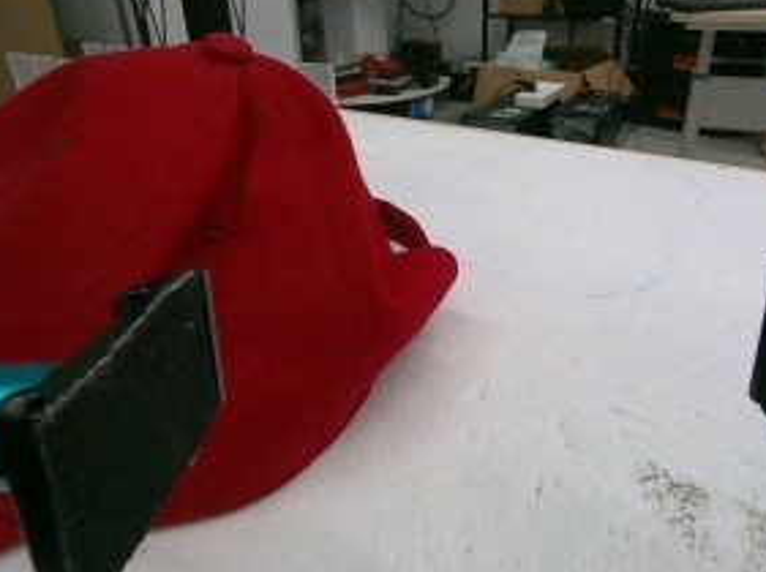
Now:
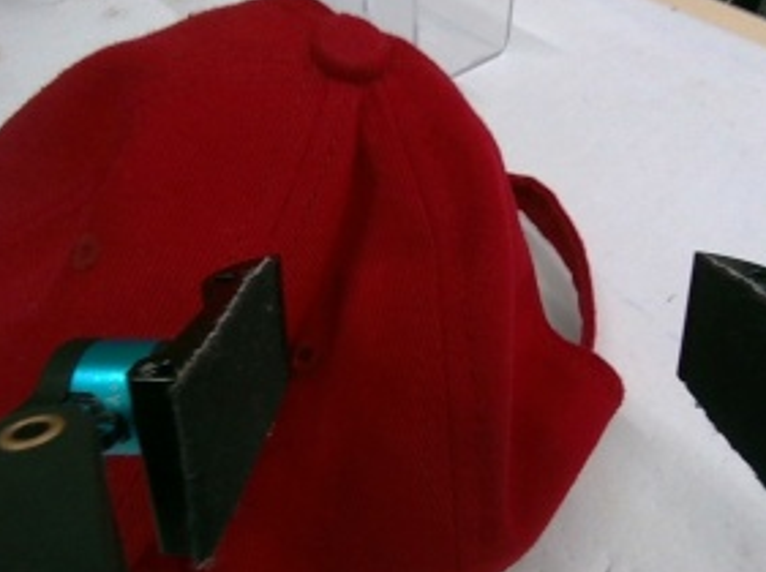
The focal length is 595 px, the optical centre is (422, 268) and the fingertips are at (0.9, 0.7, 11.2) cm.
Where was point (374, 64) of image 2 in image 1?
[245, 54]
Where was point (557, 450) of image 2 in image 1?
[421, 290]
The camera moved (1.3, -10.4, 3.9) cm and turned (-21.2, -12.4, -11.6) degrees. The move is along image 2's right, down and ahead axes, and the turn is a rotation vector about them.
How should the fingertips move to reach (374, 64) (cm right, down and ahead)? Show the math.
Match in image 1: (245, 54)
Lens distortion: small
With the camera's turn undone = (245, 54) rotated by (21.2, 12.4, 11.6) degrees = (434, -260)
Shift in y = -260 − 64 = -324 px
Pixels from centre = -260 − 268 = -528 px
Depth = (focal length × move down − pixels from centre × move ahead) ÷ shift = (595 × (-10.4) − (-528) × 3.9) ÷ (-324) = (-6188 − (-2059.2)) ÷ (-324) = -4128.8 ÷ (-324) = 12.7 cm
Right of the camera = (x − centre x) × depth ÷ focal length = (374 − 422) × 12.7 ÷ 595 = -1.0 cm
Down from the camera = (y − centre y) × depth ÷ focal length = (64 − 268) × 12.7 ÷ 595 = -4.4 cm
From the fingertips = (right, down, depth) − fingertips = (-1.0, -4.4, 12.7) − (0.9, 0.7, 11.2) = (-1.9, -5.1, 1.5) cm
Would closing now pinch that exact spot? no
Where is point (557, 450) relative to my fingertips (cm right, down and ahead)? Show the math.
Match in image 1: (421, 290)
Lens distortion: small
With the camera's turn undone = (421, 290) rotated by (21.2, 12.4, 11.6) degrees = (575, 74)
Shift in y = 74 − 450 = -376 px
Pixels from centre = 74 − 268 = -194 px
Depth = (focal length × move down − pixels from centre × move ahead) ÷ shift = (595 × (-10.4) − (-194) × 3.9) ÷ (-376) = (-6188 − (-756.6)) ÷ (-376) = -5431.4 ÷ (-376) = 14.4 cm
Right of the camera = (x − centre x) × depth ÷ focal length = (557 − 422) × 14.4 ÷ 595 = 3.3 cm
Down from the camera = (y − centre y) × depth ÷ focal length = (450 − 268) × 14.4 ÷ 595 = 4.4 cm
From the fingertips = (right, down, depth) − fingertips = (3.3, 4.4, 14.4) − (0.9, 0.7, 11.2) = (2.4, 3.7, 3.2) cm
Would closing now pinch that exact spot? no
